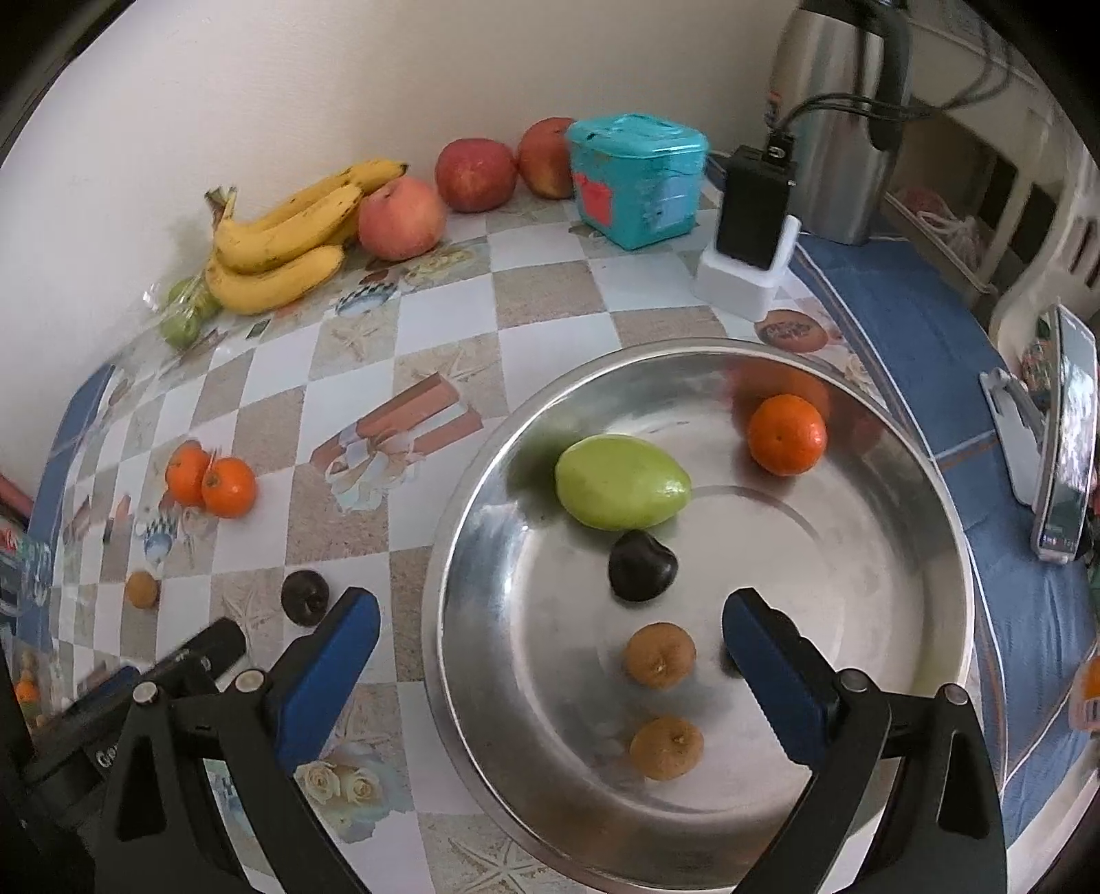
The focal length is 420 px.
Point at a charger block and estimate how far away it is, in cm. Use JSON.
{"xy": [753, 221], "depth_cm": 18.1}
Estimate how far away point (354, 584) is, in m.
0.183
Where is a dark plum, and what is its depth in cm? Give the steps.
Pixel: (641, 566)
Endpoints: (608, 567), (678, 567)
Apparent size = 678 − 608 = 70 px
True size ≈ 2.7 cm
Depth = focal length × true size ÷ apparent size = 420 × 2.7 ÷ 70 = 16.2 cm
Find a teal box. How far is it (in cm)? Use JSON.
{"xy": [640, 179], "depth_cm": 21.4}
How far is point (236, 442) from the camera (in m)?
0.234
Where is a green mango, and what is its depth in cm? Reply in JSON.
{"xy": [623, 492], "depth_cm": 15.4}
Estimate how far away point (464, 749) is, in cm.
11.8
